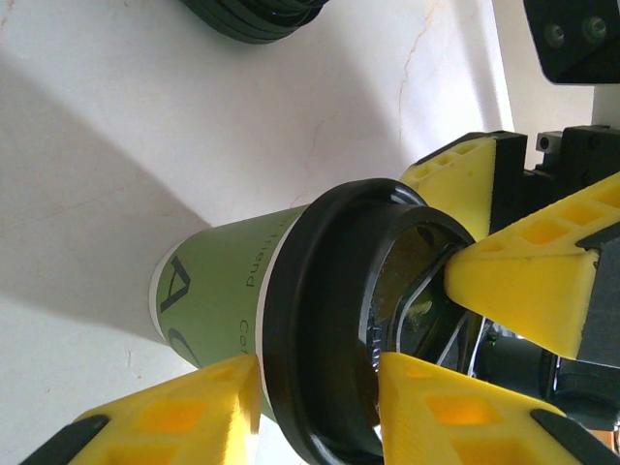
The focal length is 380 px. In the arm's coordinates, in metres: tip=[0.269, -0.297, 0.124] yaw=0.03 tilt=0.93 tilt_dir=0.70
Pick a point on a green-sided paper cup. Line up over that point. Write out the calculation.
Green-sided paper cup: pixel (224, 281)
Spot straight below the gripper: (316, 373)
Gap right in the picture: about 0.000 m
Gap up in the picture: about 0.022 m
Picture right, in the arm's axes = (cos(yaw), sin(yaw)) = (cos(0.03), sin(0.03)) = (1.000, 0.030)
Picture up, in the arm's axes = (-sin(yaw), cos(yaw)) = (-0.030, 1.000)
Move = gap right * picture right + gap up * picture up = 0.000 * (1.000, 0.030) + 0.022 * (-0.030, 1.000) = (-0.001, 0.022) m
New position = tip + move = (0.269, -0.297) + (-0.001, 0.022) = (0.268, -0.275) m
Length of the move = sqrt((-0.001)^2 + 0.022^2) = 0.022 m
Lined up before moving (within 0.02 m)? 0.022 >= 0.02, so no
